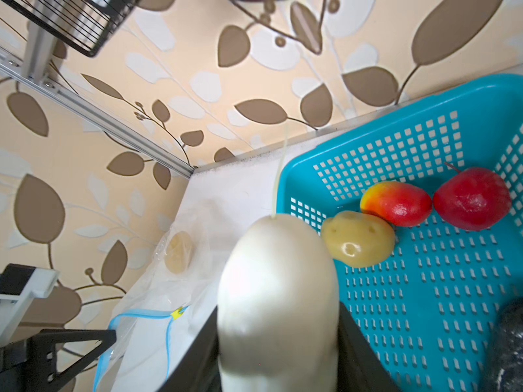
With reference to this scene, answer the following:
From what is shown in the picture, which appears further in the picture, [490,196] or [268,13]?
[268,13]

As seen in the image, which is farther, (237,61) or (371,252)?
(237,61)

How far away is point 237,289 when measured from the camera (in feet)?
0.241

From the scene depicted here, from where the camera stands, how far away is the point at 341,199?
1.104 feet

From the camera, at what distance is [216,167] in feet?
2.362

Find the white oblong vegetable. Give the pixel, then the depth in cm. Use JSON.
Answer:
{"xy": [278, 288], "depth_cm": 6.9}

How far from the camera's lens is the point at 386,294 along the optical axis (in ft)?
0.866

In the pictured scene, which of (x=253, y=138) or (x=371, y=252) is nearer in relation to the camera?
(x=371, y=252)

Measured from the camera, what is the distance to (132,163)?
2.343 feet

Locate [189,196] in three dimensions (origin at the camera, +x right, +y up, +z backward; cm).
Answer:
(-22.7, 0.0, -72.4)

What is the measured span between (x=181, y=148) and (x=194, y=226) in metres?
0.246

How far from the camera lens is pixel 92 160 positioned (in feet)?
2.111

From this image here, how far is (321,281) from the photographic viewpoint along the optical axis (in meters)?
0.073

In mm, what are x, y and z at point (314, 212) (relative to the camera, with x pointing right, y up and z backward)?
(82, -23, -330)

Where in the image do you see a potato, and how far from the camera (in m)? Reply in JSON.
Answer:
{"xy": [358, 242], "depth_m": 0.259}

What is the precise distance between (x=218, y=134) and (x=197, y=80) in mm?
164

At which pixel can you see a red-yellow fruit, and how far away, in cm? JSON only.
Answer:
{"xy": [398, 203], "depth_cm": 25.0}

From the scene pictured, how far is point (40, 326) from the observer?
54.9 cm

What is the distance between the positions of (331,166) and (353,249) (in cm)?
10.5

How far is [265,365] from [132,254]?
0.742 m
